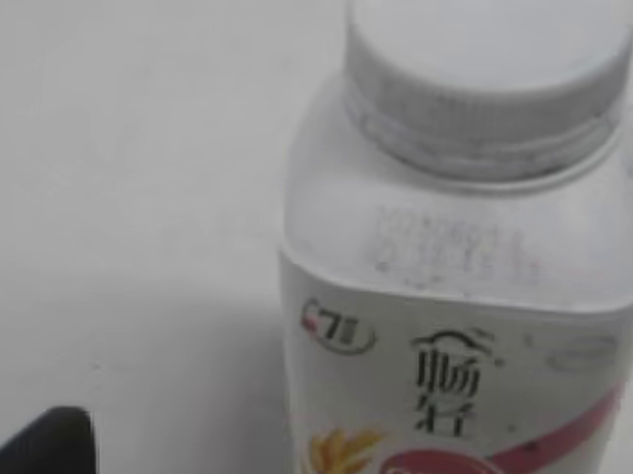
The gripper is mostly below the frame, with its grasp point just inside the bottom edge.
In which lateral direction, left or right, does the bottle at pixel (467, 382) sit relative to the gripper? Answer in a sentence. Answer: To bring the tool in line with the bottle at pixel (467, 382), nudge it right.
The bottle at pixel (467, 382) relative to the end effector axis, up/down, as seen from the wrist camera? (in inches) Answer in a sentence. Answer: In the gripper's frame, the bottle at pixel (467, 382) sits relative to its pointing line, up or down, at 0.3 inches up.
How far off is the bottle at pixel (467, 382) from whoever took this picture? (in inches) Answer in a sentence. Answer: The estimated depth of the bottle at pixel (467, 382) from the camera is 5.0 inches.
